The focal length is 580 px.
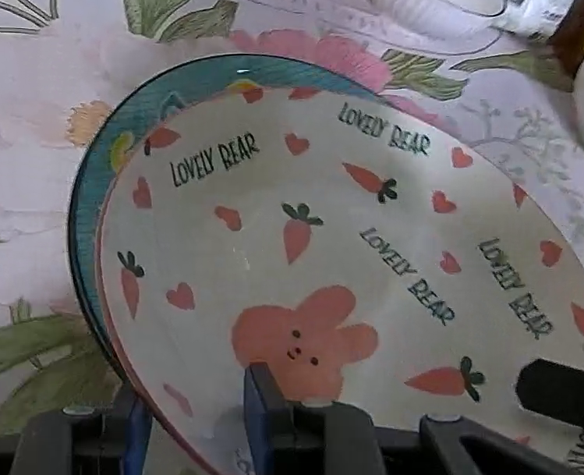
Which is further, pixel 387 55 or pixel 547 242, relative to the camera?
pixel 387 55

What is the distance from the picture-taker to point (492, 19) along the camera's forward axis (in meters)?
0.38

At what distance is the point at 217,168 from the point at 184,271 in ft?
0.16

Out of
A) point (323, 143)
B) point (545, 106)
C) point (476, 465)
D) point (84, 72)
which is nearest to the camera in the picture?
point (476, 465)

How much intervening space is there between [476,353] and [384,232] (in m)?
0.06

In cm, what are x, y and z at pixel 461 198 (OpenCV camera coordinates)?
(7.4, -1.7, 24.8)

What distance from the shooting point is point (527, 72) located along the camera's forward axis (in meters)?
0.47

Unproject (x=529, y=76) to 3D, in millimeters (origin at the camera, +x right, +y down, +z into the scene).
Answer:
(212, -138, 468)

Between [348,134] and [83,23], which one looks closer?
[348,134]

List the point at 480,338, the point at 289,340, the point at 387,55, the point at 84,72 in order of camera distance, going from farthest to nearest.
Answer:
the point at 387,55 → the point at 84,72 → the point at 480,338 → the point at 289,340

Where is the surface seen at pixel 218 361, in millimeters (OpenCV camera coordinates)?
(-21, 37, 171)

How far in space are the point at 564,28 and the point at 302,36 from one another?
0.31m

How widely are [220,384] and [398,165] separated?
13.3 cm

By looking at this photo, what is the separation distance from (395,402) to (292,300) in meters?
0.05

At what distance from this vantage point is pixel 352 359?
19.4 cm

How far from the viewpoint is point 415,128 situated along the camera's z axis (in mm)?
254

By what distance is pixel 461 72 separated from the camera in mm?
426

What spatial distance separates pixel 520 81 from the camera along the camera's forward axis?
0.46 metres

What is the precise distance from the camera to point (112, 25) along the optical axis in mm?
315

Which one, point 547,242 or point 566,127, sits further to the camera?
point 566,127

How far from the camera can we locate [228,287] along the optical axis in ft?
0.63

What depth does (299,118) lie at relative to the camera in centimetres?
23.9

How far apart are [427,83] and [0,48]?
0.925 feet
